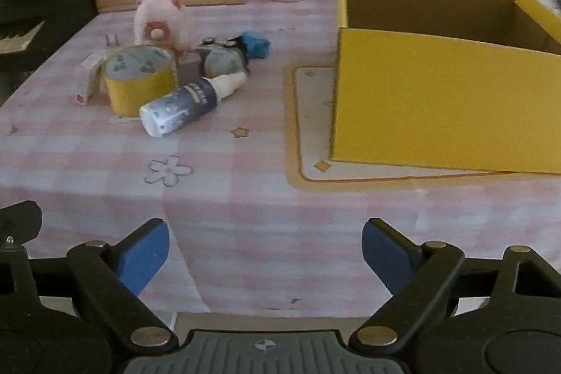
1. check: width of the bottle near x=169, y=112 < 2cm? Reply YES or NO.
NO.
2. how far away is the bottle near x=169, y=112 from the box near x=461, y=72
In cm, please.
Approx. 24.6cm.
3. Nearer to camera: the box near x=461, y=72, or the bottle near x=169, y=112?
The box.
